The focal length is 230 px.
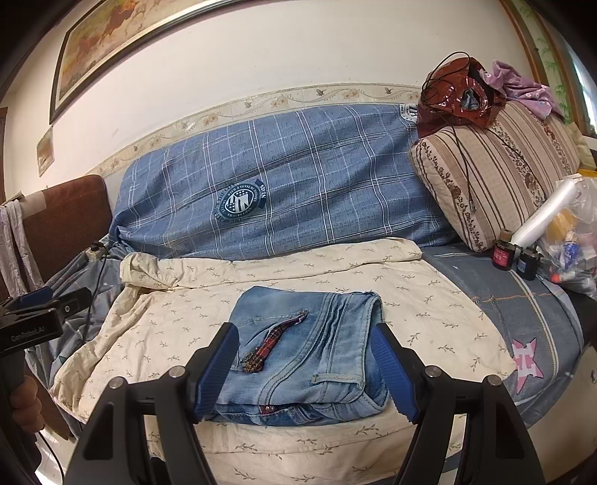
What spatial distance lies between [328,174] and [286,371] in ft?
1.745

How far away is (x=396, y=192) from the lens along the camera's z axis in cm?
57.9

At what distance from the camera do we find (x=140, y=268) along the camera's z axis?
0.538 metres

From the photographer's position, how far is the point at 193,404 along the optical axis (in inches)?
2.39

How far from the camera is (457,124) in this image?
401 millimetres

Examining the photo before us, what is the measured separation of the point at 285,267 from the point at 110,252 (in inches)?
25.37

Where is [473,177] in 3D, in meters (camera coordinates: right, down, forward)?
(0.390, -0.194, 0.391)

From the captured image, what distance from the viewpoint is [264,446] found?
0.201 meters

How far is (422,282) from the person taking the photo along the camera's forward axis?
1.319 ft

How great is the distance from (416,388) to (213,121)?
1.060 meters

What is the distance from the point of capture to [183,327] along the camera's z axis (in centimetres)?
40.6

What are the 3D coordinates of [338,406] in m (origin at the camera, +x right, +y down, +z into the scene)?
(0.037, 0.147, 0.199)

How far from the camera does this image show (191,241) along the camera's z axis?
0.615m

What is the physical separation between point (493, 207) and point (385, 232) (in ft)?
0.993

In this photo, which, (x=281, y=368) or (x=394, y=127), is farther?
(x=394, y=127)

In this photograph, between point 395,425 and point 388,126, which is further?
point 388,126

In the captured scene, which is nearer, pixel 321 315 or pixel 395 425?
pixel 395 425

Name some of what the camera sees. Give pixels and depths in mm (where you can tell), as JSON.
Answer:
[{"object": "striped pillow", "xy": [495, 167]}, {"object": "jeans", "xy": [304, 352], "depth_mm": 262}]
